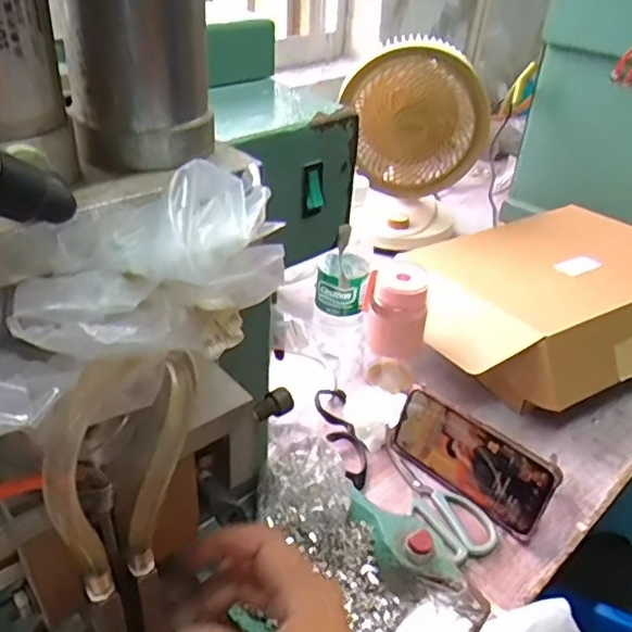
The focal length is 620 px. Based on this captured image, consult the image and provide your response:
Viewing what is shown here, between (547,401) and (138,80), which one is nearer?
(138,80)

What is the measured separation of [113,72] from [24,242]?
0.174ft

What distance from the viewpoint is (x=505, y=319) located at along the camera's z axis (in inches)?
26.92

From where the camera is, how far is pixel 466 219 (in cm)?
119.5

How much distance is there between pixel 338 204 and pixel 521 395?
17.49 inches

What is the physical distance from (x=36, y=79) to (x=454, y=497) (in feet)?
1.86

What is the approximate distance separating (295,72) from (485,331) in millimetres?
845

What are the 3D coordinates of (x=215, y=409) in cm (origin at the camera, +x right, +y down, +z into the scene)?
(-3.8, 3.6, 23.6)

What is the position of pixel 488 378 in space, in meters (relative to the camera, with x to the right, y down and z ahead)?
(0.206, 0.075, 0.745)

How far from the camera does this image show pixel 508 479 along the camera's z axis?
1.917 ft

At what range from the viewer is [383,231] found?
1025 millimetres

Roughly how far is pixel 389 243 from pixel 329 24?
61.2cm

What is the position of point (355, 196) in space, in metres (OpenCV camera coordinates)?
(0.045, -0.137, 0.709)

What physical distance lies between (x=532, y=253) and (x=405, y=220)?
25.4 cm

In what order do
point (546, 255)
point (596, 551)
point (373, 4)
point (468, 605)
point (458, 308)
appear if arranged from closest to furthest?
1. point (468, 605)
2. point (458, 308)
3. point (546, 255)
4. point (373, 4)
5. point (596, 551)

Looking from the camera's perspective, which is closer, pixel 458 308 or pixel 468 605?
pixel 468 605

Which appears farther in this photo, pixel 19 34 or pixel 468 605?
pixel 468 605

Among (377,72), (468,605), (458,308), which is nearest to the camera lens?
(468,605)

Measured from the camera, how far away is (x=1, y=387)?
0.13 meters

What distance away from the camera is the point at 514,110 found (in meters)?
1.27

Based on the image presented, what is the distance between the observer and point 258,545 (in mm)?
283

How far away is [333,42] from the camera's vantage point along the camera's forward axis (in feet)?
4.45

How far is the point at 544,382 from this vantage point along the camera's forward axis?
2.268 feet
